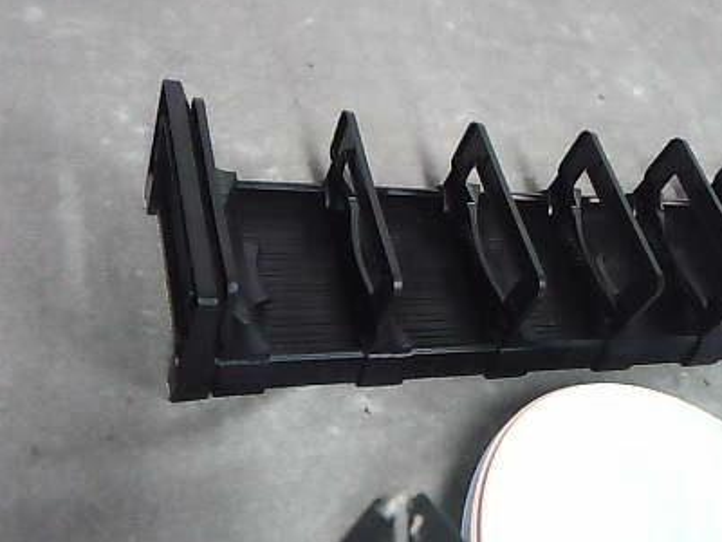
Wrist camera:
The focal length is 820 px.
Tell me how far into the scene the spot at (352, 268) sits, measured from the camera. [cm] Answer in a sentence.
The estimated depth of the spot at (352, 268) from the camera is 41.7 cm.

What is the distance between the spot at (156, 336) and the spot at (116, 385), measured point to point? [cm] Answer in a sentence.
The estimated distance from the spot at (116, 385) to the spot at (156, 336) is 3.1 cm.

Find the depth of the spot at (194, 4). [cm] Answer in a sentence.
Looking through the camera, the spot at (194, 4) is about 52.9 cm away.

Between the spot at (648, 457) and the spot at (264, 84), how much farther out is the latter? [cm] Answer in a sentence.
Compared with the spot at (648, 457), the spot at (264, 84) is farther from the lens by 8.4 cm.

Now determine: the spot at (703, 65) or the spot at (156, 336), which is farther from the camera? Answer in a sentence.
Ranking the spot at (703, 65) and the spot at (156, 336) by depth, the farther comes out as the spot at (703, 65).

